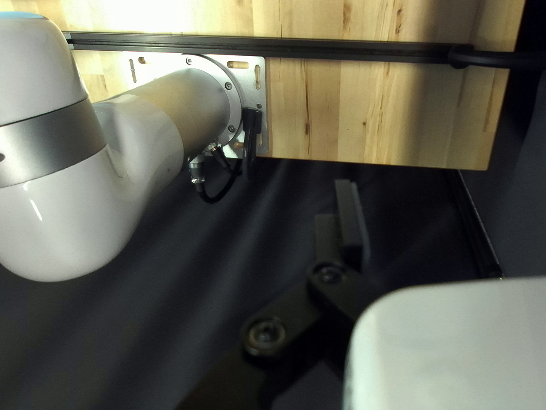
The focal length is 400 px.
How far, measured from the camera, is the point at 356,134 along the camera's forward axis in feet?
1.676

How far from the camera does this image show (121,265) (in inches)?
27.26

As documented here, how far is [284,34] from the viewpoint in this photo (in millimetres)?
476

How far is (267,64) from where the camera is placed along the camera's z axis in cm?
49.4

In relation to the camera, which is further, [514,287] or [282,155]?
[282,155]

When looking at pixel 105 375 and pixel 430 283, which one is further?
pixel 430 283

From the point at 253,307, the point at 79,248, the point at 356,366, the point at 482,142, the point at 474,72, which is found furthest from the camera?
the point at 253,307

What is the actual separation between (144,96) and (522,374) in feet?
1.247

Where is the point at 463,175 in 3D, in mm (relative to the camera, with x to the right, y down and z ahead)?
(403, -62, 821)

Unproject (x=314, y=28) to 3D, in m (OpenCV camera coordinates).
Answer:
(0.049, -0.205, 0.464)

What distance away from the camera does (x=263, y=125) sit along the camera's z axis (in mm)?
534

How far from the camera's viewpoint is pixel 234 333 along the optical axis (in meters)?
0.569

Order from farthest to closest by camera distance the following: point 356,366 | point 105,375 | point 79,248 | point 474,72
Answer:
point 105,375 → point 474,72 → point 79,248 → point 356,366

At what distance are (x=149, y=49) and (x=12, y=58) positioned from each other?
28.7 cm

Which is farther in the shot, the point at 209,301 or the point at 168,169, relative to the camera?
the point at 209,301

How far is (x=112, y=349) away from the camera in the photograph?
54.9cm

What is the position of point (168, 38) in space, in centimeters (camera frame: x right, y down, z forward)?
(-12.7, -20.3, 50.2)

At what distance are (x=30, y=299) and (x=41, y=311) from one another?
35 mm

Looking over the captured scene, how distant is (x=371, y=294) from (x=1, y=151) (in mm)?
254

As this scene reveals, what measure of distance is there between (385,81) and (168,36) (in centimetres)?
27.0

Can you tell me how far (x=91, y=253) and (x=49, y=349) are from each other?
33.3 centimetres

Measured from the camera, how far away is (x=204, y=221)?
2.661ft

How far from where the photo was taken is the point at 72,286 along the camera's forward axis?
65.0 cm
